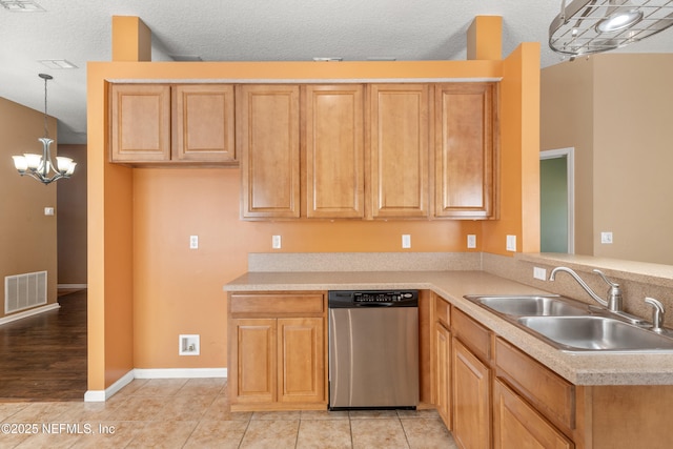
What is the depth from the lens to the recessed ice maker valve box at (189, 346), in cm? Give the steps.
Opposite edges: (178, 345), (199, 345)
True span parallel to the image plane ≈ 19.0 cm
Span in pixels = 199 − 178 = 21 px
Focal length ≈ 380 px
Distance = focal length × true span ÷ span in pixels = 380 × 19.0 ÷ 21 = 343.8 cm
